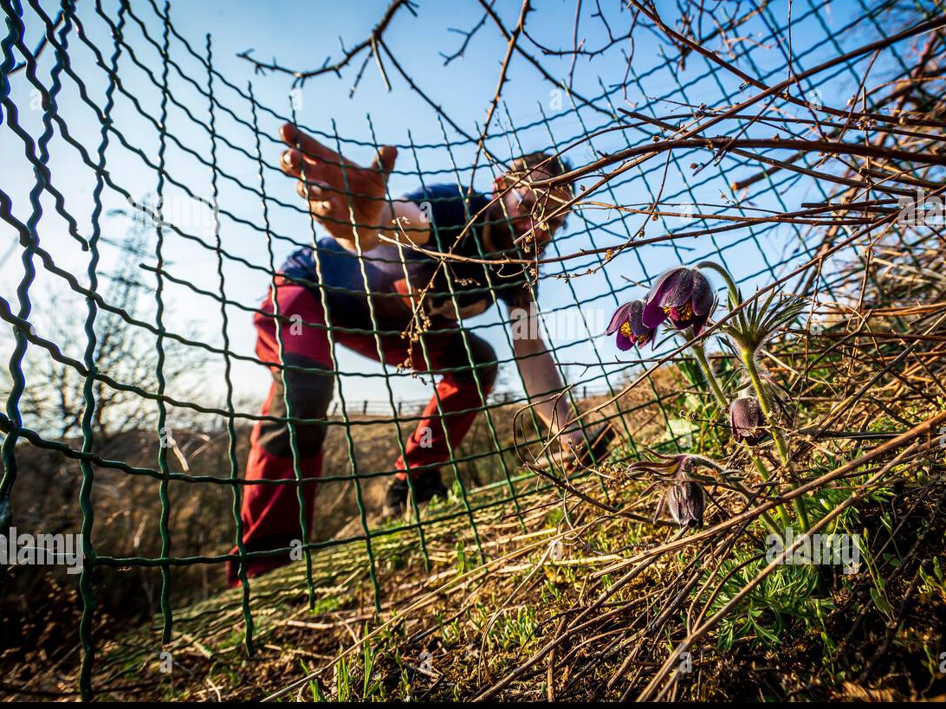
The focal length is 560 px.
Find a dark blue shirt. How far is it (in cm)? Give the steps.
Pixel: (413, 269)
Edge pixels: (287, 276), (515, 254)
Span in the image = √((515 − 287)² + (276 − 254)²) = 229 px
Real span ≈ 59.6 cm
Distance from the camera = focal length × real span / span in the image = 560 × 59.6 / 229 = 145.7 cm
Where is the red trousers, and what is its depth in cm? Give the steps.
Pixel: (315, 401)
Edge pixels: (227, 563), (456, 327)
Span in the image = √((456 − 227)² + (563 − 327)²) = 329 px
Real span ≈ 76.7 cm
Distance from the camera = focal length × real span / span in the image = 560 × 76.7 / 329 = 130.6 cm
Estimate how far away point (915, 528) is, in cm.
58.6
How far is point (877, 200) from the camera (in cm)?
52.8
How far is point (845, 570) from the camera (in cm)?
56.4
